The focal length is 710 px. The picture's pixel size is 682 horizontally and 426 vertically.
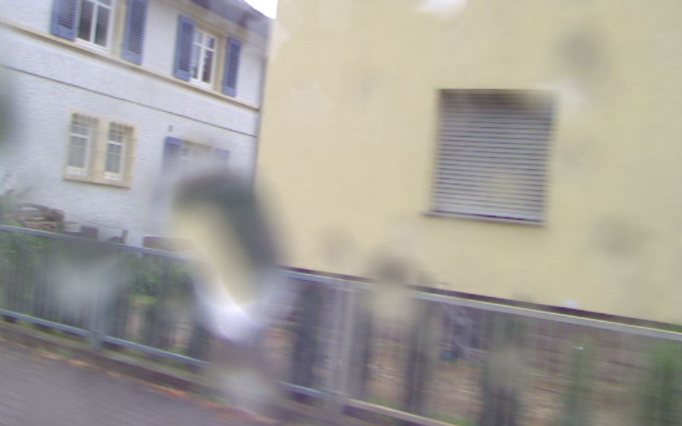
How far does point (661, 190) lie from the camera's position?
7.72 meters

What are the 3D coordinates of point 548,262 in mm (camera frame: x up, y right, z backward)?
(-548, 2339, -8206)

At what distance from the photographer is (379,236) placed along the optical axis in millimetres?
9111

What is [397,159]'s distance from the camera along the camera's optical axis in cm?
906

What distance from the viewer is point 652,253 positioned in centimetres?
774

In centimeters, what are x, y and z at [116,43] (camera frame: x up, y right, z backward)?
(365, -502, -1582)

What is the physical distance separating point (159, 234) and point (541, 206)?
1123 centimetres

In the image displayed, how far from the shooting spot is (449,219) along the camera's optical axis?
8.73 metres

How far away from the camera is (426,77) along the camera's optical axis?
897cm

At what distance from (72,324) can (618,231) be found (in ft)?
18.8

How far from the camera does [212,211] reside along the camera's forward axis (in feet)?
63.1

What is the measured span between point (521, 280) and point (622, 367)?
1.37m

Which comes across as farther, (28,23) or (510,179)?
(28,23)

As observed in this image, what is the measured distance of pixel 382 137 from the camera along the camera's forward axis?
9181 mm

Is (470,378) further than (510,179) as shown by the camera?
No

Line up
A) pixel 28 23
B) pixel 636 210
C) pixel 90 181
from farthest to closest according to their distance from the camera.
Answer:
pixel 90 181, pixel 28 23, pixel 636 210

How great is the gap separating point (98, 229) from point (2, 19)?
14.1 feet

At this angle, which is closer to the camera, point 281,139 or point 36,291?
point 36,291

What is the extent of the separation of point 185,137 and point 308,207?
928 centimetres

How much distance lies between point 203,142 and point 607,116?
41.0 ft

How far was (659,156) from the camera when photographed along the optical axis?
25.4 ft

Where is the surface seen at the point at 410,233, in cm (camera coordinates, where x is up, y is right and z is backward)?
(-25, 86, -894)

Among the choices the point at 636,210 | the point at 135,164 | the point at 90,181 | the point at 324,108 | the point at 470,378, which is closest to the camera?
the point at 470,378
